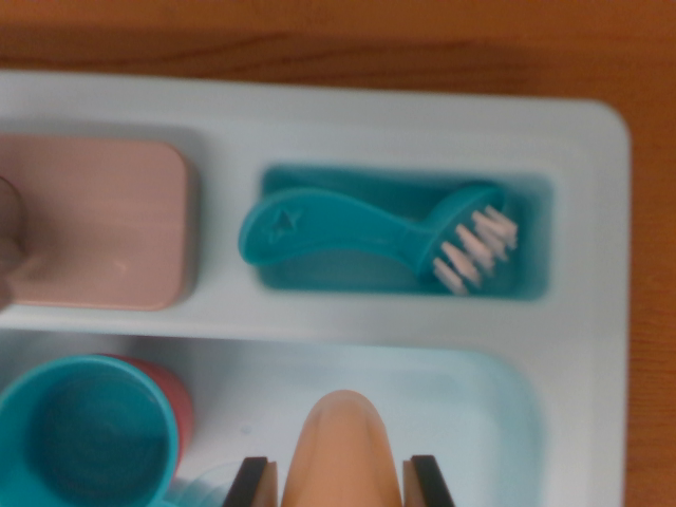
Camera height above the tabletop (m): 0.30
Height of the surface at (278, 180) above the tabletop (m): 0.09
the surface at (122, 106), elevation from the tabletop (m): 0.10
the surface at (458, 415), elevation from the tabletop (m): 0.03
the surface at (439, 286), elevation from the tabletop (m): 0.08
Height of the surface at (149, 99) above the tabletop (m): 0.10
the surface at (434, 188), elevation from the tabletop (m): 0.08
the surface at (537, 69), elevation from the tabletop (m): 0.00
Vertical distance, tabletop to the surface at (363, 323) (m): 0.10
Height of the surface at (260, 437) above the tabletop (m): 0.04
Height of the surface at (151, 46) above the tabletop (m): 0.00
